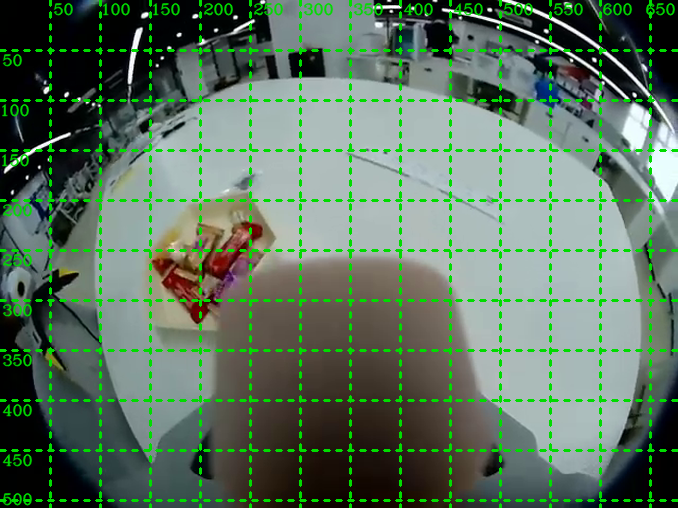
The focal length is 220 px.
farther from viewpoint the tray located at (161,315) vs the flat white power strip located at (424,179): the flat white power strip
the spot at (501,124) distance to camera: 49.4 centimetres
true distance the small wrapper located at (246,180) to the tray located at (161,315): 25.1 centimetres
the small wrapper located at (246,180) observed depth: 34.1 centimetres
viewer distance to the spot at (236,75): 430.2 centimetres
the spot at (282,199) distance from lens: 31.7 centimetres
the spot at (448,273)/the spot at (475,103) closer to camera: the spot at (448,273)
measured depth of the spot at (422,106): 54.5 centimetres
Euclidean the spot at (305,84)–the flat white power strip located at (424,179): 89.0 centimetres
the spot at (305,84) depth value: 83.3 centimetres
